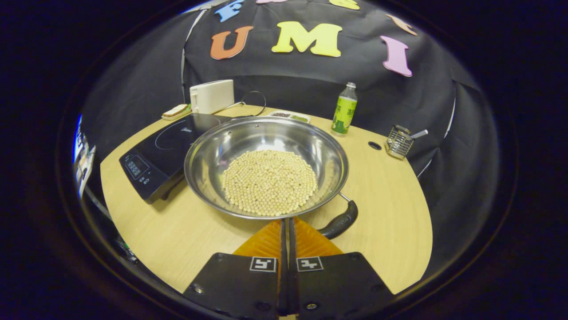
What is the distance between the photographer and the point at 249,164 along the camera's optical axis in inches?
10.47

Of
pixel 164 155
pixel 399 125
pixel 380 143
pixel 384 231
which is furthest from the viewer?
pixel 399 125

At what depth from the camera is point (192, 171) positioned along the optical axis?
0.602 ft

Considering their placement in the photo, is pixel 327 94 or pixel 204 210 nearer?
pixel 204 210

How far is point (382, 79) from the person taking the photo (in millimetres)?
436

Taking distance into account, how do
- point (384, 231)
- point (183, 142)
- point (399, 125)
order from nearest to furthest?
point (384, 231), point (183, 142), point (399, 125)

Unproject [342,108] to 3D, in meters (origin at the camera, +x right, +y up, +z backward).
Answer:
(0.183, 0.197, -0.391)

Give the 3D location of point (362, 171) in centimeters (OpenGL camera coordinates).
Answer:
(19.0, -2.3, -30.9)

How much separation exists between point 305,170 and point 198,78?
1000 millimetres

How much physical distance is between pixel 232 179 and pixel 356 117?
662mm

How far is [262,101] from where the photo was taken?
730 mm

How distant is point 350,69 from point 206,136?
26.92 inches

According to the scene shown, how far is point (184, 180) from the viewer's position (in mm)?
234

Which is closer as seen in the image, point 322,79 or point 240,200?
point 240,200

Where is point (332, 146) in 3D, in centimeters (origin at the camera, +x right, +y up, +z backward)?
(8.5, 3.5, -24.2)

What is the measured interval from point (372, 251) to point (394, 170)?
27.7cm

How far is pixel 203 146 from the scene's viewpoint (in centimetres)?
23.0

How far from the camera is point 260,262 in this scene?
6.1 centimetres

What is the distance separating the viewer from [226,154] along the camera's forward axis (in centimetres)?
26.8

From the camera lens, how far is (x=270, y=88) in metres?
0.67

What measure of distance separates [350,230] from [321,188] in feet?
0.31

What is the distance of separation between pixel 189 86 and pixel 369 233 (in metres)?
1.24

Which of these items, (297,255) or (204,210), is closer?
(297,255)
